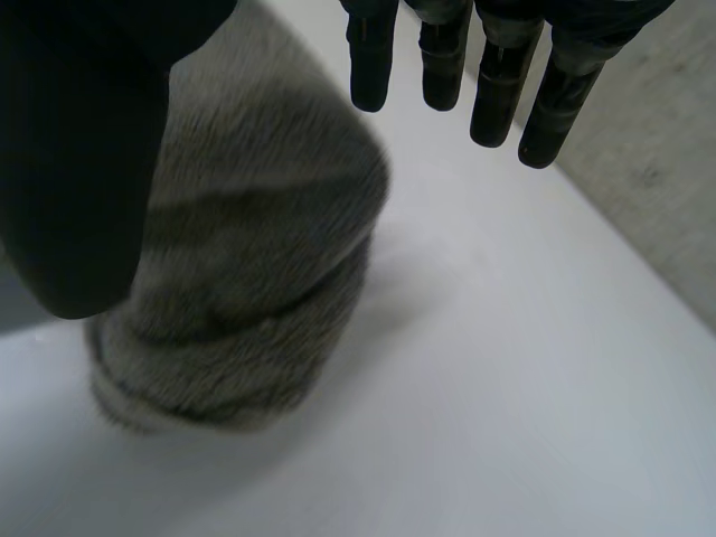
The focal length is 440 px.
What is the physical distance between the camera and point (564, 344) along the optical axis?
33.5 cm

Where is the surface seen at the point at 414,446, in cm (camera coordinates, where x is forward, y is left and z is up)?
(21.0, -2.9, -8.7)

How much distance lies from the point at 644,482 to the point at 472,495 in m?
0.186

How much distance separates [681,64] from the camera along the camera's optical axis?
49.8 cm

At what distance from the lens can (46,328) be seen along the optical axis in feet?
0.510

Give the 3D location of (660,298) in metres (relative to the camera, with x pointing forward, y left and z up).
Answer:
(0.516, -0.362, -0.039)

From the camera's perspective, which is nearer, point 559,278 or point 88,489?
point 88,489

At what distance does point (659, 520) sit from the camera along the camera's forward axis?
0.304 m

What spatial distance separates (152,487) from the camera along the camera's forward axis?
0.513ft

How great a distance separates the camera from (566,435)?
0.279m

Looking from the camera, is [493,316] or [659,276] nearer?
[493,316]

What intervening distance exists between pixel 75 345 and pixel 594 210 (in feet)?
1.969

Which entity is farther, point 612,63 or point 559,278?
point 612,63

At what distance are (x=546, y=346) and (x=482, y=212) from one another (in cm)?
12.9

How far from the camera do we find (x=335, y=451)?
191 mm

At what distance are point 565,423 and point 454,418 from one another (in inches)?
4.03

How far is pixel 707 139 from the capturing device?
49.8 centimetres
